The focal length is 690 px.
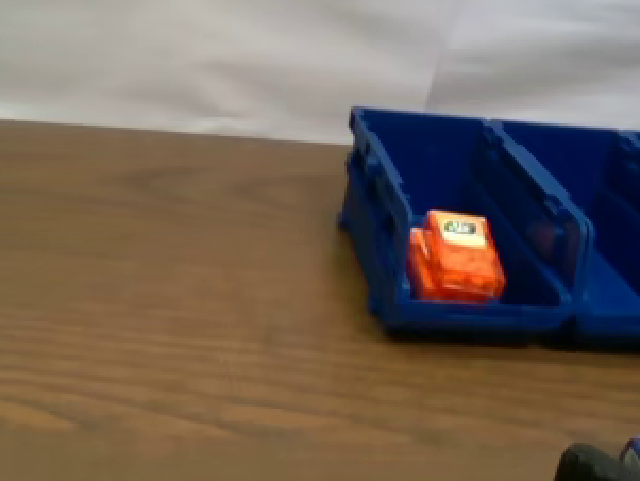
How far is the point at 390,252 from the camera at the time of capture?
39.9cm

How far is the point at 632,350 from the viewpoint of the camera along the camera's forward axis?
1.444 ft

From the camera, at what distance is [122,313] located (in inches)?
15.07

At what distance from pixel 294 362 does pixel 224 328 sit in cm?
4.5

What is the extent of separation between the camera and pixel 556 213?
16.06 inches

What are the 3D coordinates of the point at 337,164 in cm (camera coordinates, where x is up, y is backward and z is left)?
(6.5, -60.0, -1.2)

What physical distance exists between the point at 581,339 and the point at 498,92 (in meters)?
0.274

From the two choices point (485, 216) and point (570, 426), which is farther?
point (485, 216)

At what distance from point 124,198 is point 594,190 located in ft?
1.131

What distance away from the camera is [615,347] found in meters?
0.439

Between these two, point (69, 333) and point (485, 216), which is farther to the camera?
point (485, 216)

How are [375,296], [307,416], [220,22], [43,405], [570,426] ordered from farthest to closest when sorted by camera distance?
[220,22] > [375,296] > [570,426] > [307,416] > [43,405]

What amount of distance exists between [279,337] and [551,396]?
0.146 meters

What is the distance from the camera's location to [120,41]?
55.4 cm

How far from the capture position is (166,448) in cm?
30.8

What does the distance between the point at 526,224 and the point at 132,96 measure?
0.338m

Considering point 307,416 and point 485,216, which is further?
point 485,216

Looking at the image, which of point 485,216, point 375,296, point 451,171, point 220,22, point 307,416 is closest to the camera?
point 307,416

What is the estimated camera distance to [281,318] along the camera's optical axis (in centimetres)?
40.6

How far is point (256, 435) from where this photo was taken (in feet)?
1.069

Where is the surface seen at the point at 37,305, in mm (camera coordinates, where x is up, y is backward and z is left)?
(-37, -374, 161)

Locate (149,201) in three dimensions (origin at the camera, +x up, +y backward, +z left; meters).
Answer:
(0.029, -0.497, 0.126)

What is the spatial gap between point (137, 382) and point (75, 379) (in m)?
0.031
